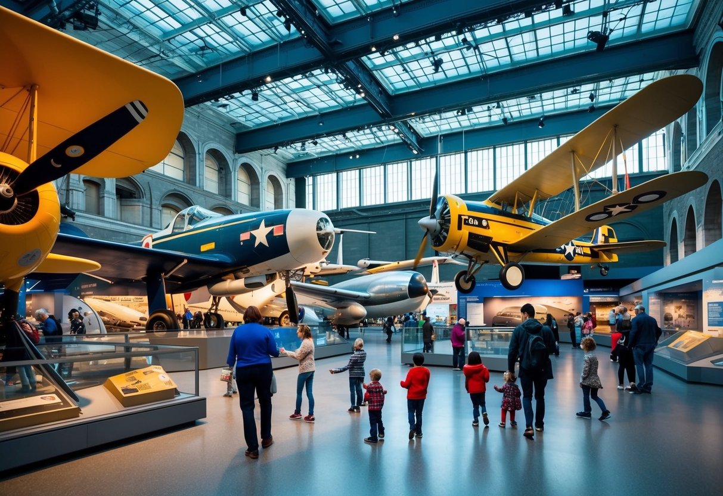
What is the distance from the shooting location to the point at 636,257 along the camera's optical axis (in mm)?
26312

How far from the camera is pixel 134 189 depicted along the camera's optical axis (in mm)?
25219

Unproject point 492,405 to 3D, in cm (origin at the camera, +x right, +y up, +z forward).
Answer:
(188, -226, 643)

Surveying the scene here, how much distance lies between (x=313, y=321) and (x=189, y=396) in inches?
521

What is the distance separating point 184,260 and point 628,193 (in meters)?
8.60

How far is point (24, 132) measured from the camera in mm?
4508

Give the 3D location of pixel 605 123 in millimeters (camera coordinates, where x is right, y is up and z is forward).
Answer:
(4260, 2172, 7816)

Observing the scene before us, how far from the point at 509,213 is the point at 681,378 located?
4.69 meters

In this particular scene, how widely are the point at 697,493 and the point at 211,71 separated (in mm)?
23649

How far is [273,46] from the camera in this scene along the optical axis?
19984 mm

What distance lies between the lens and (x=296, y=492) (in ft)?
11.0

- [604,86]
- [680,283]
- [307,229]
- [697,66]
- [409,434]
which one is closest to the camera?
[409,434]

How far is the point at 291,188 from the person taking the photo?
37.9m

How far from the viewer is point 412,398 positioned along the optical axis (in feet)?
15.5

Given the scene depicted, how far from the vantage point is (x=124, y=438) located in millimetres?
4582

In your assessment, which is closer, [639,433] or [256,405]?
[639,433]

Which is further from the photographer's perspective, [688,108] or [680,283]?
[680,283]

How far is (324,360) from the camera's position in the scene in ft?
41.3

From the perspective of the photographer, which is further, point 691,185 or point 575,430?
point 691,185

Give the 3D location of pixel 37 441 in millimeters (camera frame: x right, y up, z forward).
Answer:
(-2781, -1659, 3836)

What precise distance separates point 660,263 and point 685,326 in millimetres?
13667

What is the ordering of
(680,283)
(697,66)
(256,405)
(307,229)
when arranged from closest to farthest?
(256,405) → (307,229) → (680,283) → (697,66)

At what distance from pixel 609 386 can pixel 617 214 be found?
10.3ft
